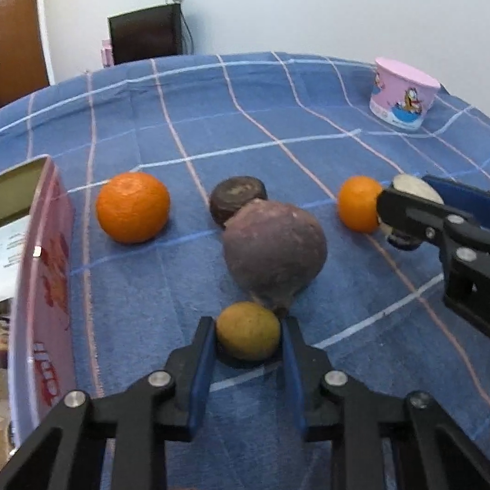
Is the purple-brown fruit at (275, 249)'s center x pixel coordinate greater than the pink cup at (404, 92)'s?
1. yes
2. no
2
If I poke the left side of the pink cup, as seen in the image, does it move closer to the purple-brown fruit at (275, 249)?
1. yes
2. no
2
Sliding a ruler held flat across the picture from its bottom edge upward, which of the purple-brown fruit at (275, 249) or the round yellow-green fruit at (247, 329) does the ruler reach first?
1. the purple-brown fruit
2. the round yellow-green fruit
2
